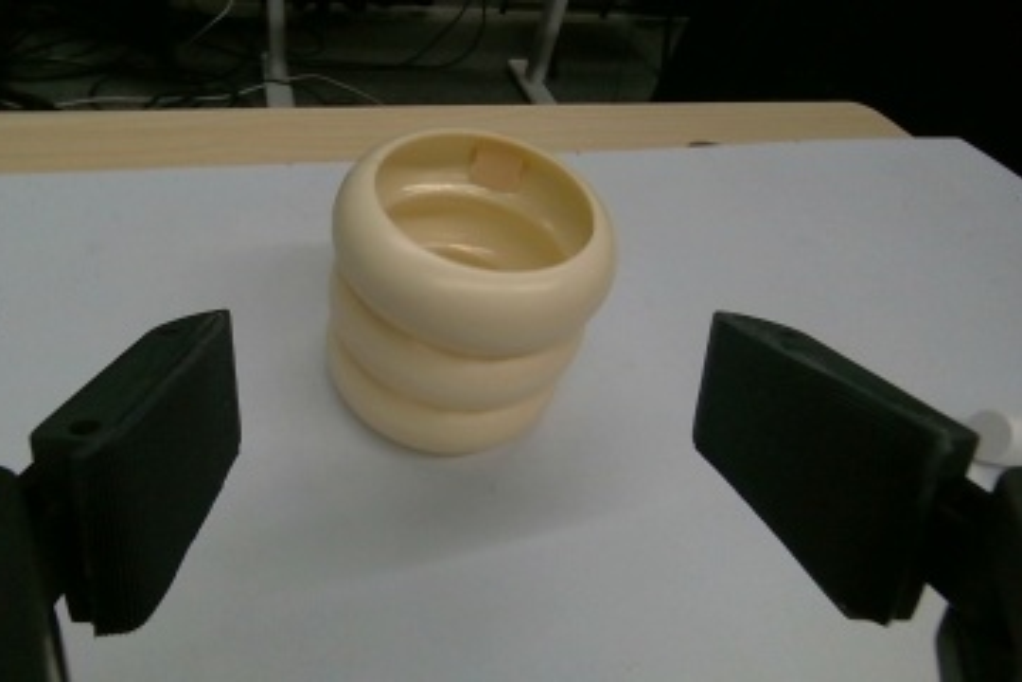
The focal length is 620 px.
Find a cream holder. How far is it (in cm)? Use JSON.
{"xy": [472, 231], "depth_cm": 27.0}
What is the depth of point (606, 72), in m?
1.910
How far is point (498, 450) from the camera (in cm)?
26.1
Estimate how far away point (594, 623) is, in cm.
22.0
